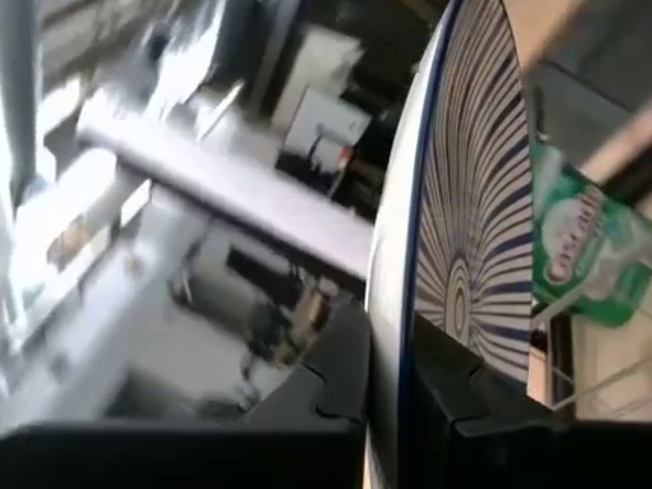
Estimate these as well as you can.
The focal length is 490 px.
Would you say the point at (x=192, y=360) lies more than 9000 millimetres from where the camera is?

No.

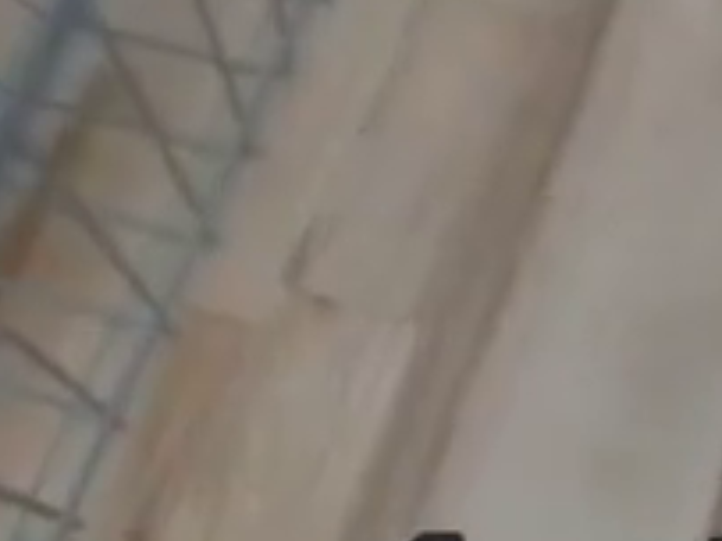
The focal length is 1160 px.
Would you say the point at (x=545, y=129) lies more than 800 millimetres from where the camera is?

No.

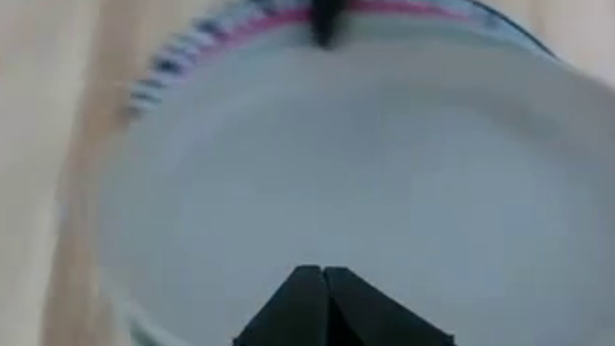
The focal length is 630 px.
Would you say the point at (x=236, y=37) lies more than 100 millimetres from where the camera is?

Yes.

